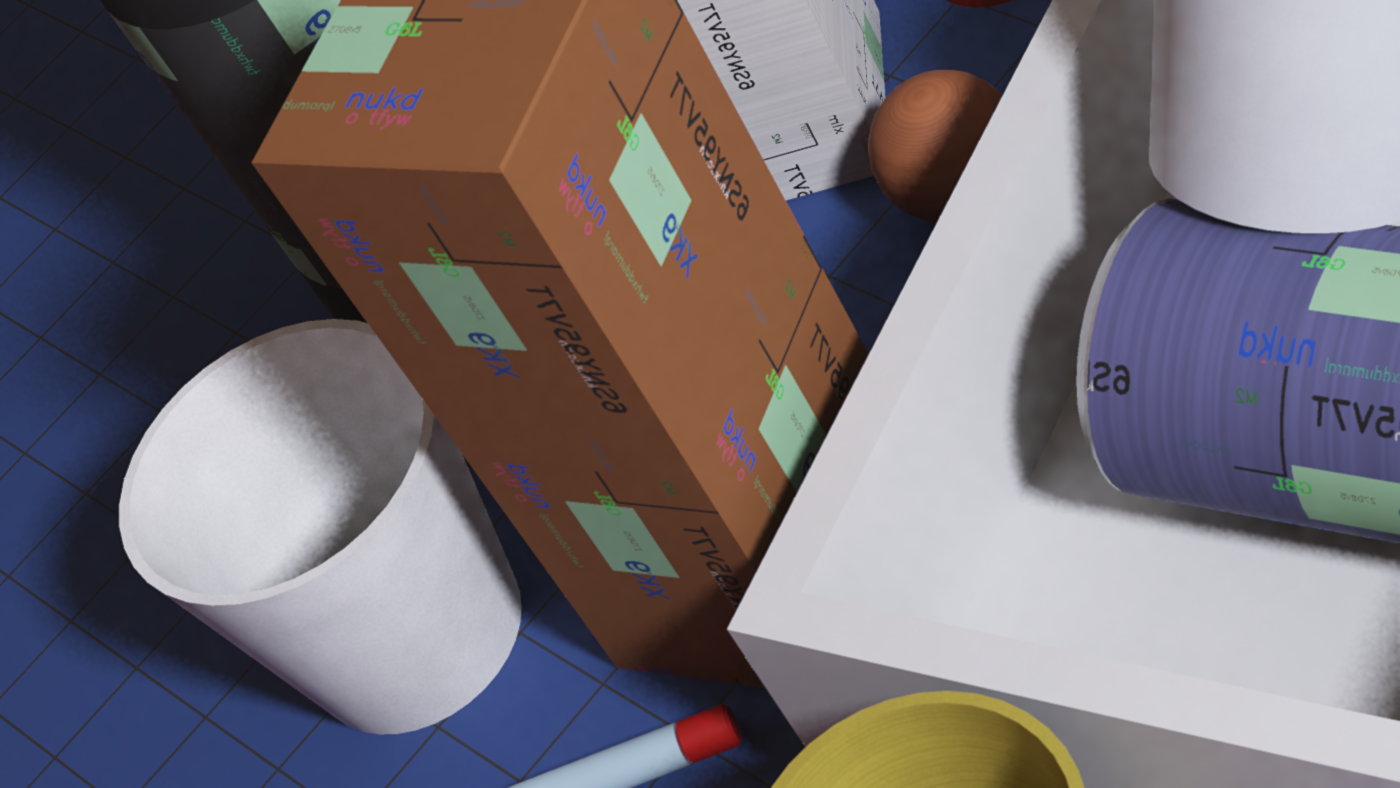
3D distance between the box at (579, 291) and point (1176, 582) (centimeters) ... 18.8
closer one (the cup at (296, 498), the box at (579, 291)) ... box
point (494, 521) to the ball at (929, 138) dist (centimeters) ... 16.3
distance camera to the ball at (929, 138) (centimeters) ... 84.3
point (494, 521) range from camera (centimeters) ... 87.1
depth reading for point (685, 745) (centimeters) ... 78.5
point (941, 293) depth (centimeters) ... 75.7
